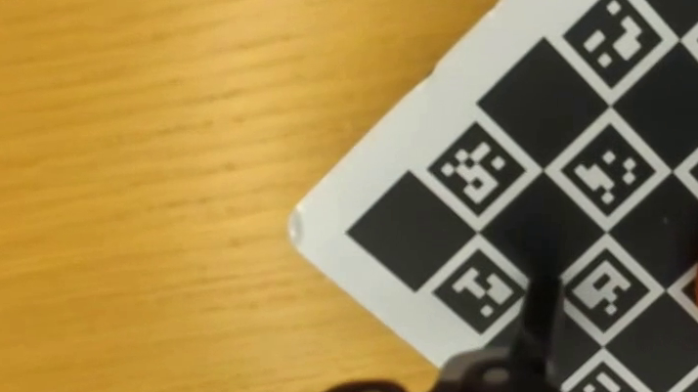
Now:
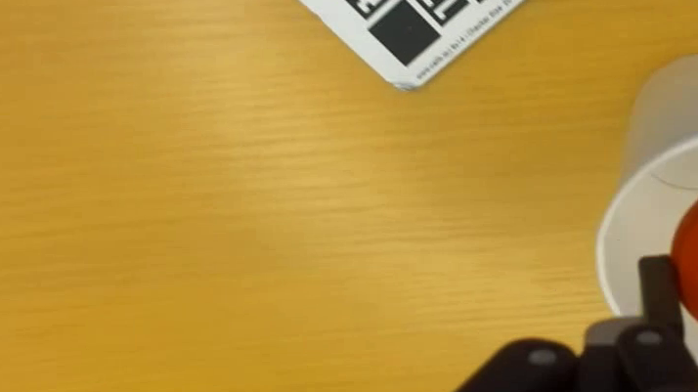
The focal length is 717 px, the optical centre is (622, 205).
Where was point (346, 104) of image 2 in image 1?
out of view
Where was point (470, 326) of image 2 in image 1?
out of view
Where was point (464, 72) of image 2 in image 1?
out of view
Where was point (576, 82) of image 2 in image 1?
out of view
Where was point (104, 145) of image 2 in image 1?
out of view
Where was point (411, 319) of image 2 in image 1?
out of view
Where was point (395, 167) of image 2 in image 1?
out of view
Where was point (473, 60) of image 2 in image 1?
out of view
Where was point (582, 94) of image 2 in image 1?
out of view
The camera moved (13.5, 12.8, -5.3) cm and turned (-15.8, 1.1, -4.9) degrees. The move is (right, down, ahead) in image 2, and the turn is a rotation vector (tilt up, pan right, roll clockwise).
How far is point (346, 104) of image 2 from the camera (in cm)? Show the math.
Match in image 1: out of view, so can't triangulate
Depth by eye ≈ 29.9 cm
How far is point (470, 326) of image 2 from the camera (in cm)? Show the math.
Match in image 1: out of view, so can't triangulate
Depth by eye ≈ 36.1 cm
